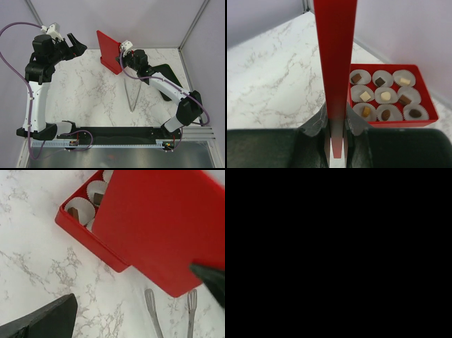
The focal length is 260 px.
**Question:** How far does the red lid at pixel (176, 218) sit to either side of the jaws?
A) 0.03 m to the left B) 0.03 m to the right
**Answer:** B) 0.03 m to the right

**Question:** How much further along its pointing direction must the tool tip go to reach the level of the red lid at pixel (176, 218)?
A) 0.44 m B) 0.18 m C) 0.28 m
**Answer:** B) 0.18 m

